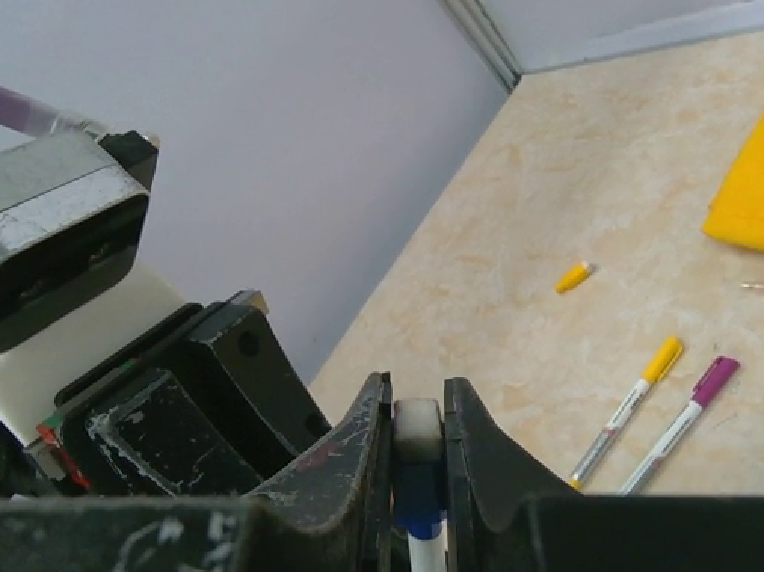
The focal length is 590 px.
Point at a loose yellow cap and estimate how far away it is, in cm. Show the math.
Pixel: (573, 275)
Edges: (558, 292), (587, 263)
Size in pixels = √((587 - 558)² + (292 - 263)²) = 41 px
True size ≈ 3.8 cm
Distance = focal length × true size / size in pixels = 590 × 3.8 / 41 = 54.7 cm
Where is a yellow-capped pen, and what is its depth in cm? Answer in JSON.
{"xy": [627, 406], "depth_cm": 44.6}
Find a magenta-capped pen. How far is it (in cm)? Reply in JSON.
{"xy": [683, 421], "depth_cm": 41.0}
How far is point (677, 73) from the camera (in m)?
0.654
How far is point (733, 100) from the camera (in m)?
0.572
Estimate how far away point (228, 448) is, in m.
0.159
